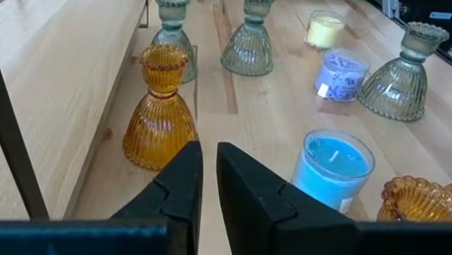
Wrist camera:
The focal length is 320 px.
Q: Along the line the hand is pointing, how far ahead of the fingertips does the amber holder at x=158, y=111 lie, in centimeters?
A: 14.1 centimeters
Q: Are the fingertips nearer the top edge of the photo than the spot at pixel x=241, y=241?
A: yes
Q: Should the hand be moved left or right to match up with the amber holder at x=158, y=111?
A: left
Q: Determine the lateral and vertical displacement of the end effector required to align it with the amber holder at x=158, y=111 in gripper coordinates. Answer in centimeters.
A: 2.9 centimeters left; 4.1 centimeters down
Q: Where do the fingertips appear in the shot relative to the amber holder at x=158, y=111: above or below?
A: below
